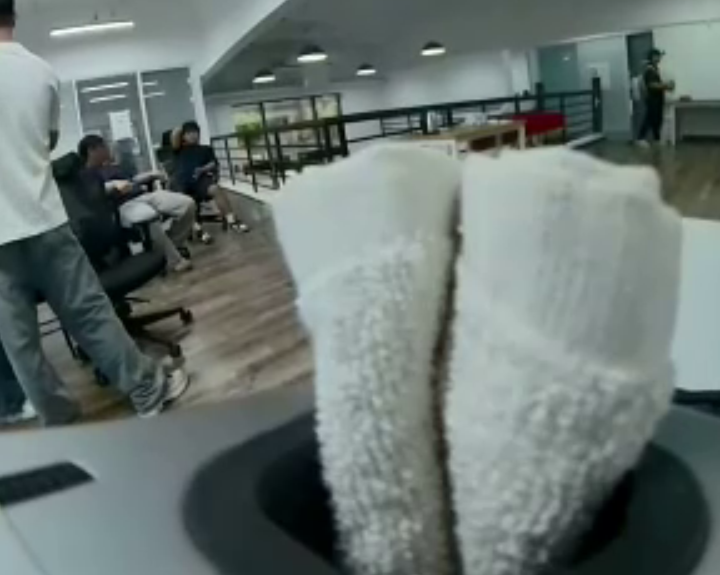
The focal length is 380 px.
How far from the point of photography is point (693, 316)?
0.293 meters

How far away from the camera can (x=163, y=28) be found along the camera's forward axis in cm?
515.4

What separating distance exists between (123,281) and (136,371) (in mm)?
447

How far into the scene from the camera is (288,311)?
2.262 metres

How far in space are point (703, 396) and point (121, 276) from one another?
85.20 inches

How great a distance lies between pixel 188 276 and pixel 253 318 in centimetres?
110.9

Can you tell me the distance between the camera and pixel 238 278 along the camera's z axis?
2854mm

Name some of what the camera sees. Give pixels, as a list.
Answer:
- cloth (491, 341)

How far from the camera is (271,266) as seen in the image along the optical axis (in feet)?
9.775

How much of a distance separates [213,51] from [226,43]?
0.727 metres

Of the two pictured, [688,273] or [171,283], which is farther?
[171,283]

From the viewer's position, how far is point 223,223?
4230 millimetres

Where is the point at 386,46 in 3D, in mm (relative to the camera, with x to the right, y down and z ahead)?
(250, -3588, 4913)

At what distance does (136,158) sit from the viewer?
19.728ft

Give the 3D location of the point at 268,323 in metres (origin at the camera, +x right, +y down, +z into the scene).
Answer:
(-0.501, 0.205, 2.171)

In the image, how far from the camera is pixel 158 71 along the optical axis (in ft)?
18.158
